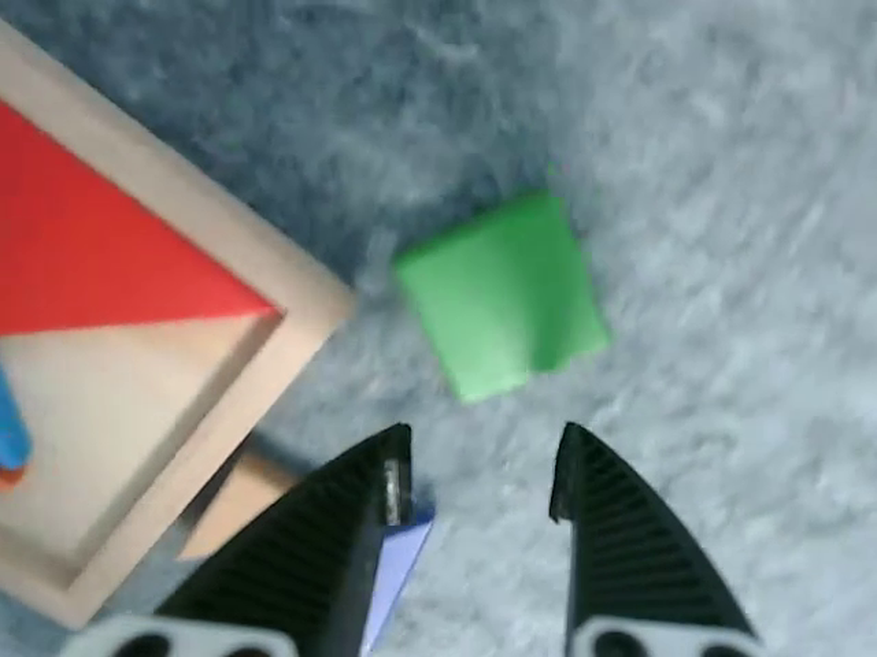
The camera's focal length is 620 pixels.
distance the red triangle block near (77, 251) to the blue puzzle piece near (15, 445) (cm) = 5.5
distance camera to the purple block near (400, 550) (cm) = 15.9
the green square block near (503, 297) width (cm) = 3.5
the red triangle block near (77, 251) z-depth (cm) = 12.3
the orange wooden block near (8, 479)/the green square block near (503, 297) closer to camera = green square block
